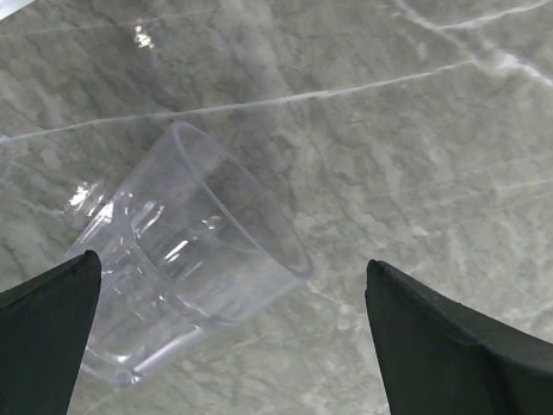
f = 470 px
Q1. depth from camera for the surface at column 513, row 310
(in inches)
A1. 13.9

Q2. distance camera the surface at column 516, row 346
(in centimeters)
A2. 8.2

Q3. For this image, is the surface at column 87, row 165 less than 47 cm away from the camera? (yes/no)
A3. yes

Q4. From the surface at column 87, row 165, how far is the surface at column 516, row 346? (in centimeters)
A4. 18.4

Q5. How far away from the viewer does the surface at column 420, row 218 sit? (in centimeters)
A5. 28.6

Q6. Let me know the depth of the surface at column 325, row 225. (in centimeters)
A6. 26.5

